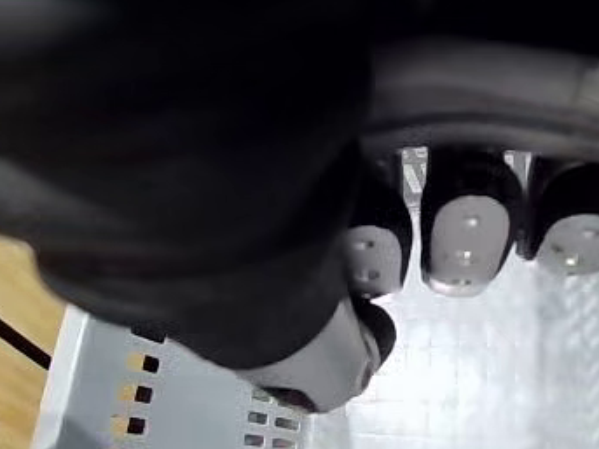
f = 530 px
> What is the direct line distance between pixel (460, 425) and pixel (557, 308)?
A: 0.036 m
B: 0.108 m
C: 0.062 m
D: 0.188 m
B: 0.108 m
> What is the direct line distance between pixel (35, 299) and pixel (154, 189)?
A: 0.615 m
B: 0.137 m
C: 0.290 m
A: 0.615 m
> What is the direct line distance between pixel (351, 322) and pixel (212, 385)?
A: 0.379 m
B: 0.214 m
B: 0.214 m
> Pixel (35, 299): how much farther than pixel (351, 322)?
A: 0.508 m
B: 0.919 m
A: 0.508 m
> From where this photo was taken, how far away is pixel (212, 385)?
A: 2.723 m
B: 1.285 m
C: 0.286 m
D: 0.606 m
C: 0.286 m
> Is pixel (557, 308) or pixel (154, 189) the nearer one?
A: pixel (557, 308)
B: pixel (154, 189)
B: pixel (154, 189)
> Depth reading at pixel (580, 332)?
A: 0.197 m
B: 0.337 m
C: 0.990 m
D: 0.578 m
B: 0.337 m
